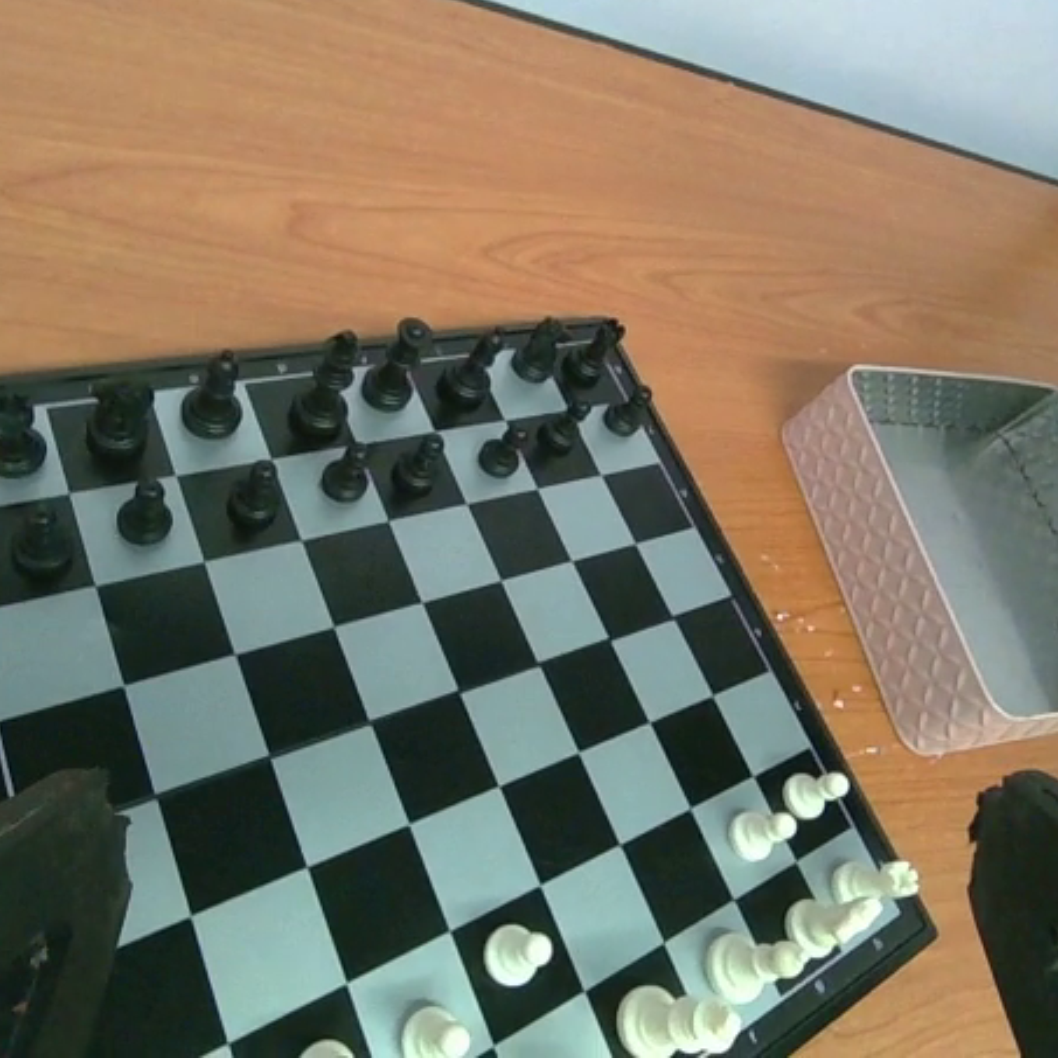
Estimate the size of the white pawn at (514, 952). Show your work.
True size ≈ 1.6 cm
Edge pixels: (494, 932), (535, 973)
Size in the image = √((535 − 494)² + (973 − 932)²) = 58 px
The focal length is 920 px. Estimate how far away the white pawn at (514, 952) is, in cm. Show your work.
Depth = focal length × true size / size in the image = 920 × 1.6 / 58 = 25.4 cm
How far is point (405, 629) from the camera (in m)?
0.298
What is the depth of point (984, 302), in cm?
61.0
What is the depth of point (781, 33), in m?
0.629
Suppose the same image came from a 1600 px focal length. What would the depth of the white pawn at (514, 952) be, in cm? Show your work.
Depth = focal length × true size / size in the image = 1600 × 1.6 / 58 = 44.1 cm
